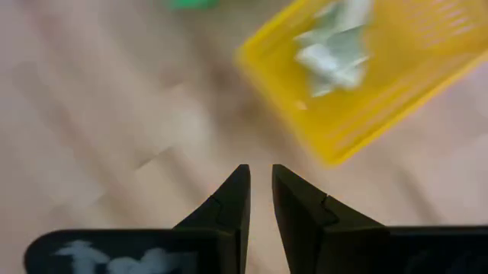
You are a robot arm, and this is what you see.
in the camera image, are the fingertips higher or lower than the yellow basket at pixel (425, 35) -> In the camera image, the fingertips appear lower than the yellow basket at pixel (425, 35).
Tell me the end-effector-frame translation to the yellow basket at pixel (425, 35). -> Roughly 146 millimetres right, 64 millimetres up and 133 millimetres forward.
